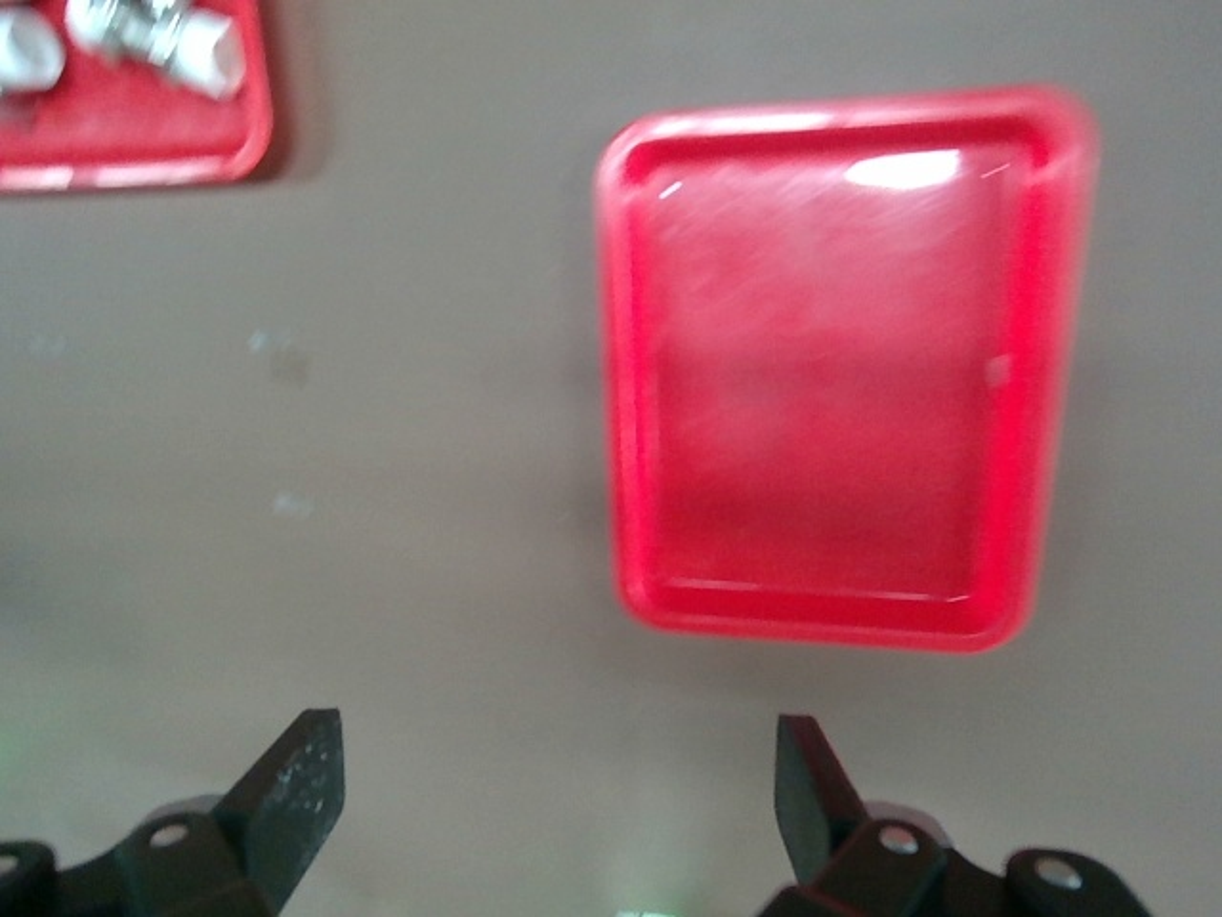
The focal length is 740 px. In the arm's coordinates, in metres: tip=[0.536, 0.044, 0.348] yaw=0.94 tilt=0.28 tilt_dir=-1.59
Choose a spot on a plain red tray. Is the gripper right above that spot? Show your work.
Plain red tray: at (842, 277)
Where the gripper would land: (716, 408)
Error right in the picture ≈ 0.076 m
Error up in the picture ≈ 0.085 m
Picture right, in the arm's axes = (cos(yaw), sin(yaw)) = (cos(0.94), sin(0.94)) = (0.590, 0.808)
Picture up, in the arm's axes = (-sin(yaw), cos(yaw)) = (-0.808, 0.590)
Move = error right × picture right + error up × picture up = 0.076 × (0.590, 0.808) + 0.085 × (-0.808, 0.590) = (-0.024, 0.112) m
Goal = tip + move = (0.536, 0.044) + (-0.024, 0.112) = (0.512, 0.156) m
Length of the move = √((-0.024)² + 0.112²) = 0.115 m
Lined up (within 0.02 m)? 0.115 ≥ 0.02, so no
